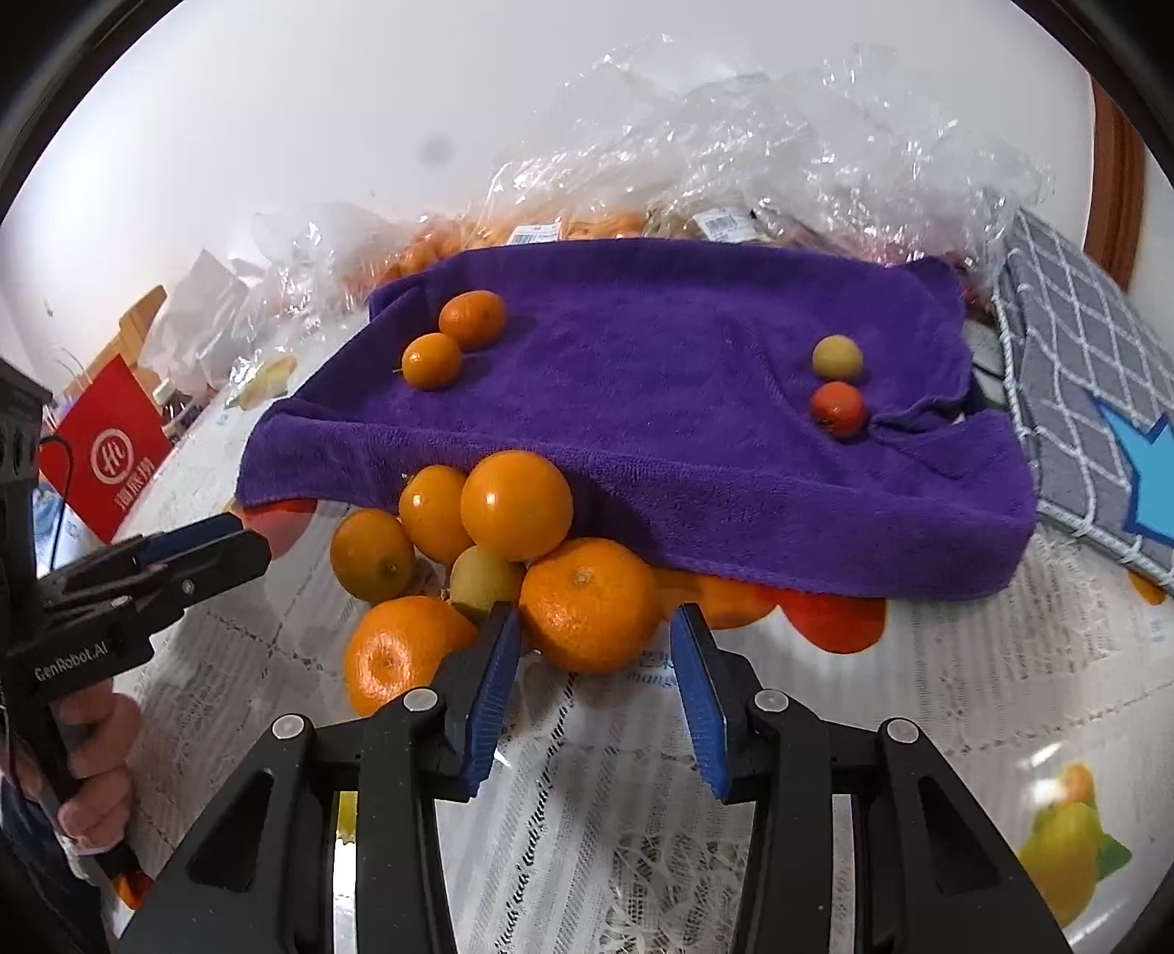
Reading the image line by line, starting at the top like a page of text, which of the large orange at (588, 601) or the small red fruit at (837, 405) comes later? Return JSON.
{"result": "the large orange"}
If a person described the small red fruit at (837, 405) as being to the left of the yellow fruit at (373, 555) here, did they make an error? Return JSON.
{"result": "yes"}
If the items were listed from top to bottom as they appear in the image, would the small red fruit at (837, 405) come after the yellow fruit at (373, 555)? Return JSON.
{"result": "no"}
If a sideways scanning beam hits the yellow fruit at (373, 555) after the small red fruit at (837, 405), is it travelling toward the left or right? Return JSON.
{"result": "left"}
